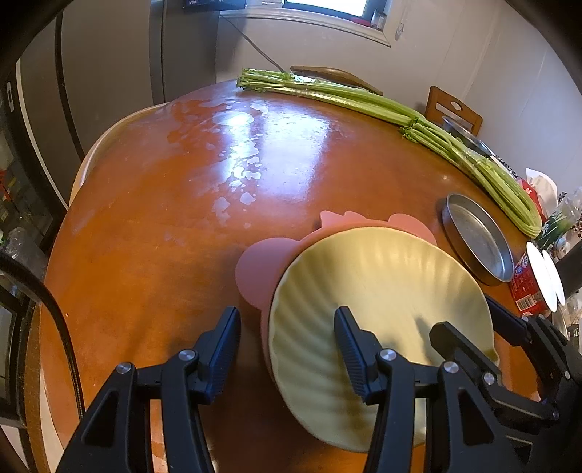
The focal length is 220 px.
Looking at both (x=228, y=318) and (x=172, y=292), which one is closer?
(x=228, y=318)

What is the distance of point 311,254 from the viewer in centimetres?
12.8

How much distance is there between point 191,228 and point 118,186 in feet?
0.373

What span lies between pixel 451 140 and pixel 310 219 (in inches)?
15.79

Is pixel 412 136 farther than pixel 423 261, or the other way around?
pixel 412 136

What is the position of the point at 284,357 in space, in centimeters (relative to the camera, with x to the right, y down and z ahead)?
(-0.2, 4.7, 9.6)

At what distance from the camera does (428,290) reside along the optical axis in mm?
140

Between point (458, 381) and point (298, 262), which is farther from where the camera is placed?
point (298, 262)

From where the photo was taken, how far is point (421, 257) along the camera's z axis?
0.476 ft

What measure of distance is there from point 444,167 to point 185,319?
0.464 metres

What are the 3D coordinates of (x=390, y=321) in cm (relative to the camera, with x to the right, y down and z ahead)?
(6.6, 4.4, 13.0)

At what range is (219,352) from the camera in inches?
3.27

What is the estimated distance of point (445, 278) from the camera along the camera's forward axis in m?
0.138

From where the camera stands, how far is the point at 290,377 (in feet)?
0.300

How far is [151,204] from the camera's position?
165 mm

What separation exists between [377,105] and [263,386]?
50.5 centimetres

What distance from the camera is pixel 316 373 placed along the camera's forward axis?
103 millimetres

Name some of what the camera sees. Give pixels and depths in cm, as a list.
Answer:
- pink plate (258, 269): 12.0 cm
- round brown table (174, 218): 16.2 cm
- pale yellow shell-shaped plate (363, 276): 14.1 cm
